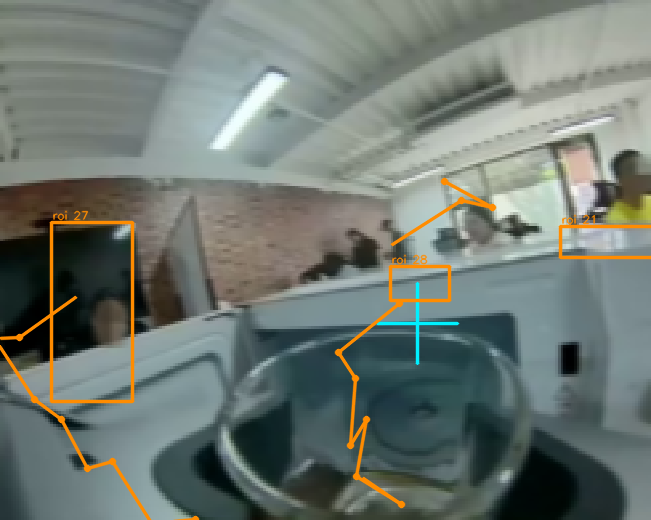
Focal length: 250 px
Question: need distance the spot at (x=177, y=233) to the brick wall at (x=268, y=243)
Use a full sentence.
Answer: The Euclidean distance from the spot at (x=177, y=233) to the brick wall at (x=268, y=243) measures 4.8 feet.

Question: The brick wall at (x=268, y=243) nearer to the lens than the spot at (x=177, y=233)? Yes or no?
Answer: No.

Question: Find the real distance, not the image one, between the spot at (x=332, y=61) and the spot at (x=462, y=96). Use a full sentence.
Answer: The direct distance between the spot at (x=332, y=61) and the spot at (x=462, y=96) works out to 6.6 feet.

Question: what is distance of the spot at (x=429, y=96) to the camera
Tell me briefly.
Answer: The camera depth at the spot at (x=429, y=96) is 9.2 feet.

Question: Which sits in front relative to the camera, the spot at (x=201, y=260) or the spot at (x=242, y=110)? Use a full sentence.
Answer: From the camera's viewpoint, the closer of the spot at (x=201, y=260) and the spot at (x=242, y=110) is the spot at (x=201, y=260).

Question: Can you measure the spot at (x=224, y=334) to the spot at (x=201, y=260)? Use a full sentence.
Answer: Going straight from the spot at (x=224, y=334) to the spot at (x=201, y=260) covers 5.1 feet.

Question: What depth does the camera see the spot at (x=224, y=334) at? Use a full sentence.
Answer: The estimated depth of the spot at (x=224, y=334) from the camera is 0.9 feet.

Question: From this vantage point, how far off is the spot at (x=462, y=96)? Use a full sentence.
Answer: The spot at (x=462, y=96) appears at a camera distance of 9.1 feet.

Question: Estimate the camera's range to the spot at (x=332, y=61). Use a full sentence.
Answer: The camera is separated from the spot at (x=332, y=61) by 6.9 feet.

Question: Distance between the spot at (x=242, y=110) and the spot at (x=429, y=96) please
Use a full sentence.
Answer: Measured in 3D, the distance from the spot at (x=242, y=110) to the spot at (x=429, y=96) is 7.9 feet.

